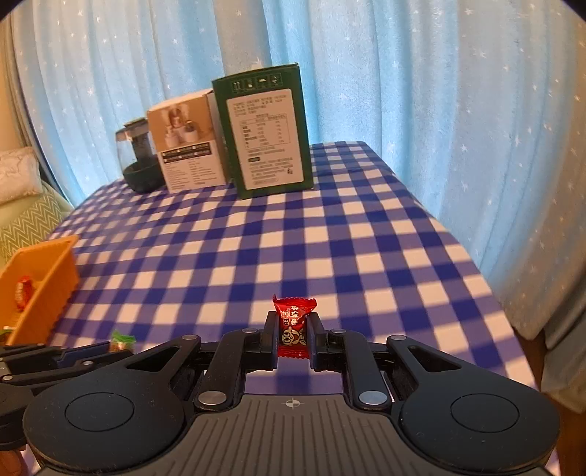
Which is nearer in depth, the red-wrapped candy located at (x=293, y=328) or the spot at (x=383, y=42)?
red-wrapped candy located at (x=293, y=328)
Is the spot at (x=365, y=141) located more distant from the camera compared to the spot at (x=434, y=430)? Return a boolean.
True
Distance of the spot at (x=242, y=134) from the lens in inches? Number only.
14.8
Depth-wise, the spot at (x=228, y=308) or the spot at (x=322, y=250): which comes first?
spot at (x=228, y=308)
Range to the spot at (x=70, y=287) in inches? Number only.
12.3
